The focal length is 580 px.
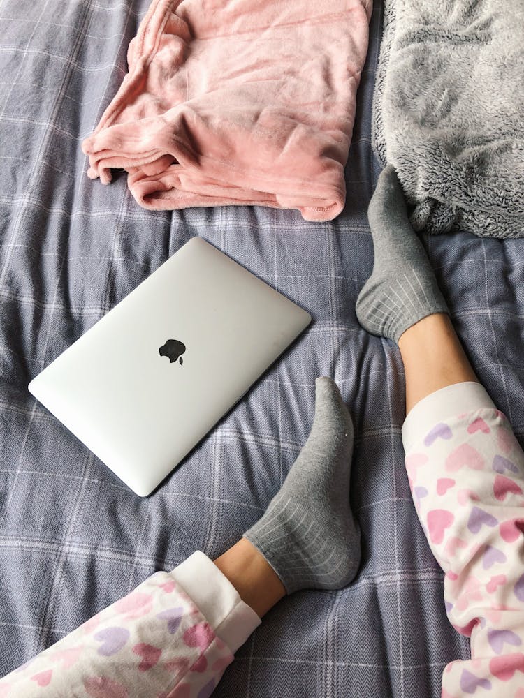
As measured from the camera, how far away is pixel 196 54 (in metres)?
1.21

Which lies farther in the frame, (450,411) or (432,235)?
(432,235)

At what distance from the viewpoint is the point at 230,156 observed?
1.04m

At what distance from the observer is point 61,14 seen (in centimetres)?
128

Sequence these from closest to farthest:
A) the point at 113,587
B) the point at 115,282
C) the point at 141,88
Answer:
the point at 113,587
the point at 115,282
the point at 141,88

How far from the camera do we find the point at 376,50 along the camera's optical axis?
1.25m

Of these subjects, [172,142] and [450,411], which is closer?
[450,411]

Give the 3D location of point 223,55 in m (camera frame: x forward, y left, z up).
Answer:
(1.19, 0.08, 0.60)

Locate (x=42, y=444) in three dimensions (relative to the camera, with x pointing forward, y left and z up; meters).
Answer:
(0.81, 0.31, -0.13)

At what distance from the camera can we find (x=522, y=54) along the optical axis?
3.54 ft

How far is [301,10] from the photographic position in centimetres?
123

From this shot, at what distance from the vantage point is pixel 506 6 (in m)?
1.13

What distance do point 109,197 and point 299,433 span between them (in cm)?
57

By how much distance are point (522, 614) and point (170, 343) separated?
0.56 m

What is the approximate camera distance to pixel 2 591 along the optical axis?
2.33ft

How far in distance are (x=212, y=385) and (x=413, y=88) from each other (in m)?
0.69

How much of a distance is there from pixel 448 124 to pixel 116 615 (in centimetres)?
95

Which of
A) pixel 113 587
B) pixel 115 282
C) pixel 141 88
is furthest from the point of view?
pixel 141 88

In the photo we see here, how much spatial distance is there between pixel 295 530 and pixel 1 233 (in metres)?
0.71

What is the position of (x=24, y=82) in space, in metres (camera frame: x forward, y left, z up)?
(1.18, 0.49, 0.55)

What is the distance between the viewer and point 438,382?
830 millimetres

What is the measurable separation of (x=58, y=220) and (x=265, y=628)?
75 cm

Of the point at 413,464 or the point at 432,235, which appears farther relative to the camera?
the point at 432,235
